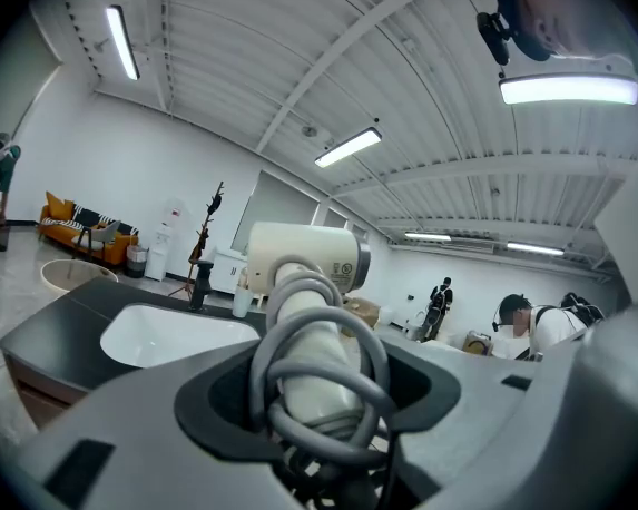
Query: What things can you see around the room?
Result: I can see a white sink in a dark countertop, an orange-brown sofa, a coat stand, ceiling lights, a person in a dark cap, and a pale robot part wrapped in a coiled grey cable.
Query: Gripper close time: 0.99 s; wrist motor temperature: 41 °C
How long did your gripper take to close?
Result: My gripper took 0.99 s to close.
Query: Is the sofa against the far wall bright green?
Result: No, it's orange-brown.
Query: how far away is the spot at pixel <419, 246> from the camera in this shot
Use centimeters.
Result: Around 485 cm.
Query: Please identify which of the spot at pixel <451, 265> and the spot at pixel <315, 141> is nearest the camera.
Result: The spot at pixel <315, 141>.
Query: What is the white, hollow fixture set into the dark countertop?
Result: A sink.
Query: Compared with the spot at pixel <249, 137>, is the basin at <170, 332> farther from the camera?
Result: No.
